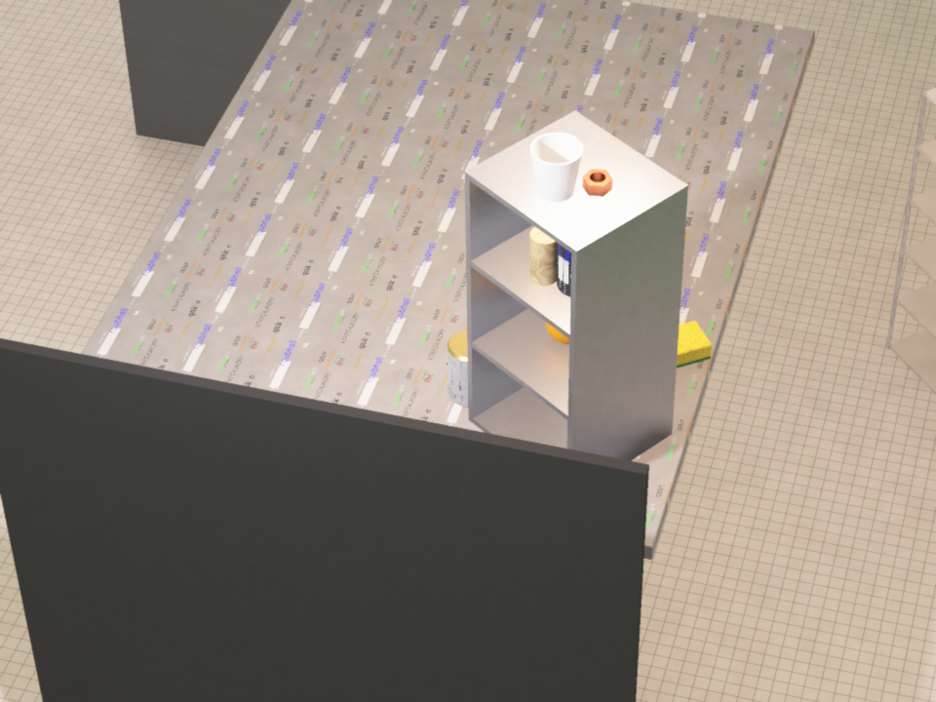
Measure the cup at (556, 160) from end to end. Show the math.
Physical size ≈ 10.1 cm
Opposite edges: (556, 133), (556, 202)
Apparent size = 202 - 133 = 69 px
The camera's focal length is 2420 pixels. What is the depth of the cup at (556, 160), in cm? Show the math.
Depth = focal length × physical size / apparent size = 2420 × 10.1 / 69 = 354.2 cm
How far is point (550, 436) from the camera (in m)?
3.875
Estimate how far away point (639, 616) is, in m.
3.621
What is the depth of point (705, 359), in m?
4.014
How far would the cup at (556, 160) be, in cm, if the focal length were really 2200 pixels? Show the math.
Depth = focal length × physical size / apparent size = 2200 × 10.1 / 69 = 322.0 cm
